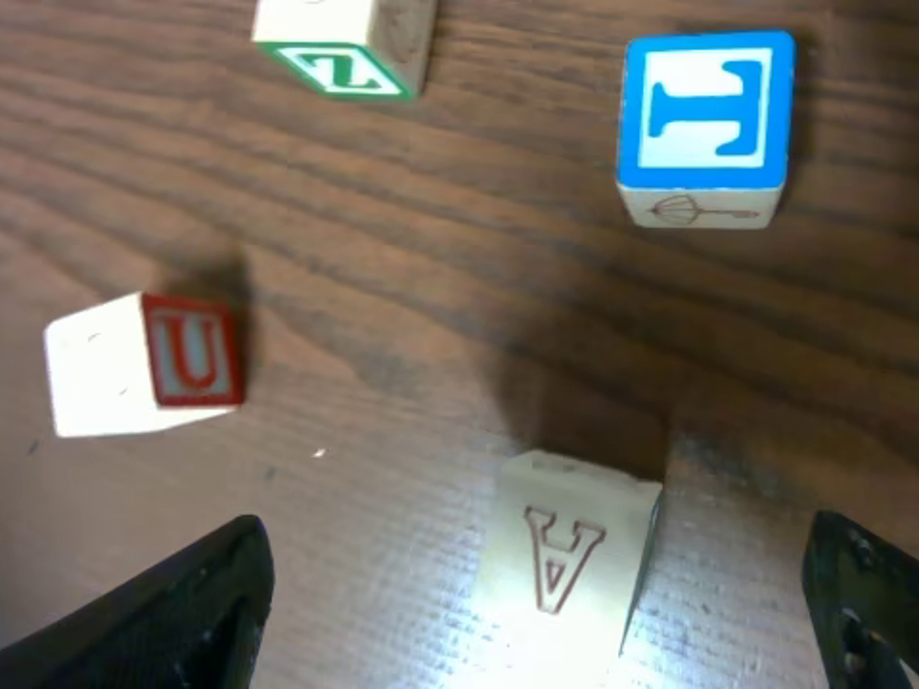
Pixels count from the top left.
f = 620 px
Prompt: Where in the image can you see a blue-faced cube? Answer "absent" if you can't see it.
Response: (705, 115)

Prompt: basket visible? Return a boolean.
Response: False

